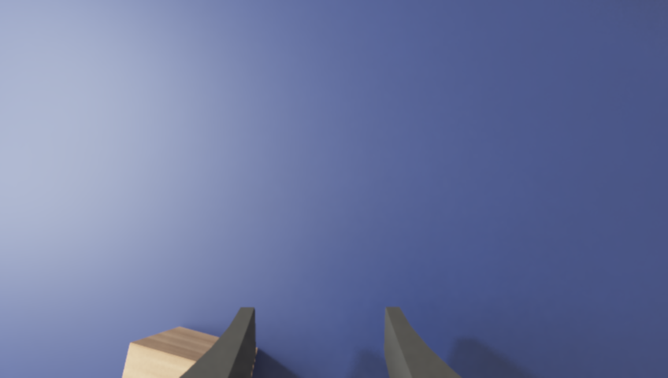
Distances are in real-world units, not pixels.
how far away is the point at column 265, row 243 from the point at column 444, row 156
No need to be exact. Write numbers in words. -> seven centimetres
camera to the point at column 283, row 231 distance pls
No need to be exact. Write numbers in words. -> nineteen centimetres
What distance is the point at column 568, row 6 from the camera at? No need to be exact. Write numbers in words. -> seventeen centimetres
